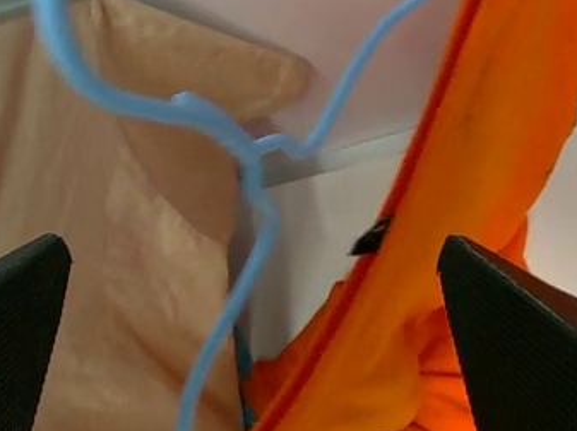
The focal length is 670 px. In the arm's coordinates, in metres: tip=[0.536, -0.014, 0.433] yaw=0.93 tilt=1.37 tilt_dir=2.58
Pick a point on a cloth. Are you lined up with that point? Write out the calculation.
Cloth: at (350, 351)
Where the gripper would land if lowered straight down: (362, 329)
Gap right in the picture ≈ -0.010 m
Gap up in the picture ≈ -0.004 m
Picture right, in the arm's axes = (cos(yaw), sin(yaw)) = (cos(0.93), sin(0.93)) = (0.598, 0.802)
Picture up, in the arm's axes = (-sin(yaw), cos(yaw)) = (-0.802, 0.598)
Move = gap right * picture right + gap up * picture up = -0.010 * (0.598, 0.802) + (-0.004) * (-0.802, 0.598) = (-0.003, -0.010) m
Target = tip + move = (0.536, -0.014) + (-0.003, -0.010) = (0.533, -0.024) m
Length of the move = sqrt((-0.003)^2 + (-0.010)^2) = 0.010 m
Lined up (within 0.02 m)? 0.010 < 0.02, so yes
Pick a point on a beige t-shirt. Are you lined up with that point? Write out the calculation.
Beige t-shirt: at (16, 161)
Where the gripper would land if lowered straight down: (362, 329)
Gap right in the picture ≈ -0.152 m
Gap up in the picture ≈ 0.088 m
Picture right, in the arm's axes = (cos(yaw), sin(yaw)) = (cos(0.93), sin(0.93)) = (0.598, 0.802)
Picture up, in the arm's axes = (-sin(yaw), cos(yaw)) = (-0.802, 0.598)
Move = gap right * picture right + gap up * picture up = -0.152 * (0.598, 0.802) + 0.088 * (-0.802, 0.598) = (-0.161, -0.069) m
Target = tip + move = (0.536, -0.014) + (-0.161, -0.069) = (0.375, -0.083) m
Length of the move = sqrt((-0.161)^2 + (-0.069)^2) = 0.175 m
Lined up (within 0.02 m)? 0.175 >= 0.02, so no
